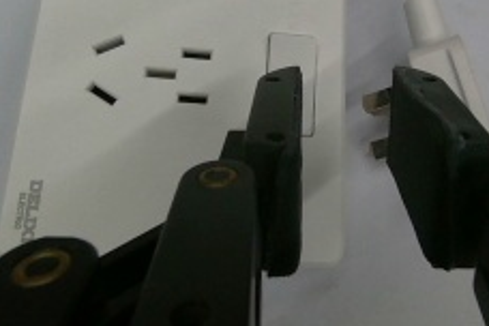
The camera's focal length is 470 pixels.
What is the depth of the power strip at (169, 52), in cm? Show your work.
True size: about 8.2 cm
Edges: (32, 52), (341, 54)
Apparent size = sqrt((341 - 32)^2 + (54 - 52)^2) = 309 px
Depth = focal length * true size / apparent size = 470 * 8.2 / 309 = 12.5 cm
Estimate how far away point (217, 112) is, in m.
0.12
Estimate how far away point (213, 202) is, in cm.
6.9
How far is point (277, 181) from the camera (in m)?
0.08
